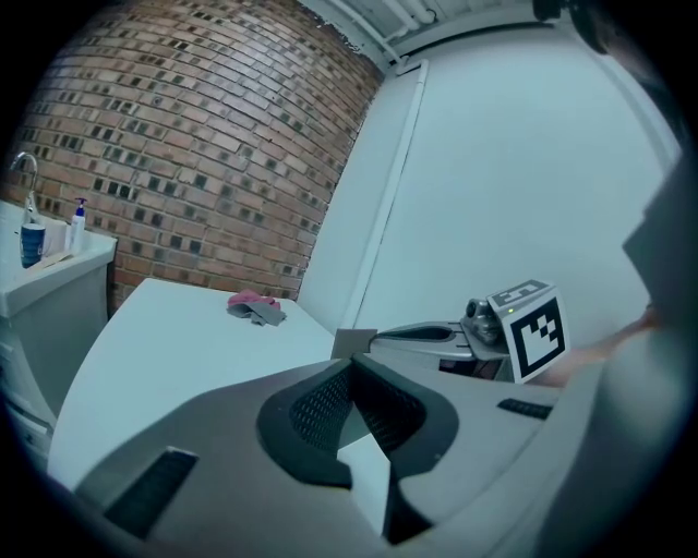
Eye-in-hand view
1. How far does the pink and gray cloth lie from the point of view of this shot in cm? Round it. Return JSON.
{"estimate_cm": 47}
